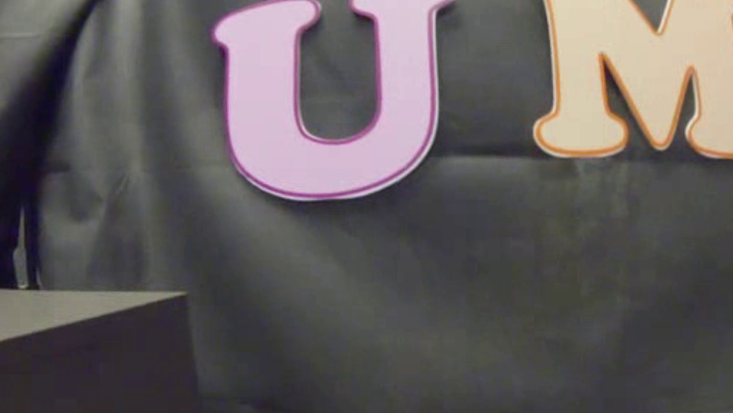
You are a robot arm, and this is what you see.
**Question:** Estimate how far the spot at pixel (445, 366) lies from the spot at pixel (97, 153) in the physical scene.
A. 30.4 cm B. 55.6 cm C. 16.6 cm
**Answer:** B. 55.6 cm

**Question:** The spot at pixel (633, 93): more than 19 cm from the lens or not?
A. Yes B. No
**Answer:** A. Yes

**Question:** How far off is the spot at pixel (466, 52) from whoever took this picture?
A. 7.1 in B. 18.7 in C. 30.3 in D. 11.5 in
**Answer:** B. 18.7 in

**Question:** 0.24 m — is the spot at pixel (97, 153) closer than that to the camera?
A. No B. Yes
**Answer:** A. No

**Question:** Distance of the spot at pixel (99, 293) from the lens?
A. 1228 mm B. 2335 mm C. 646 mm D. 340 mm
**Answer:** D. 340 mm

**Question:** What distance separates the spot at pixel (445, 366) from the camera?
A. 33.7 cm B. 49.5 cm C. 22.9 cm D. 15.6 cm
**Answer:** B. 49.5 cm

